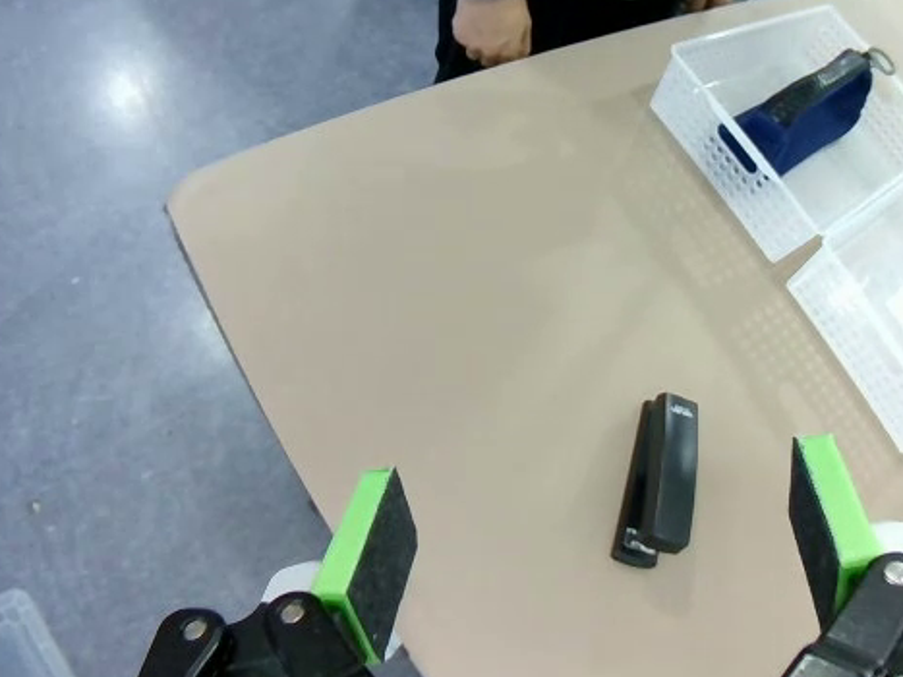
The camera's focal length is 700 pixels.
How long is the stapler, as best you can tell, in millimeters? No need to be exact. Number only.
121

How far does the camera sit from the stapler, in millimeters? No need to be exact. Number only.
434

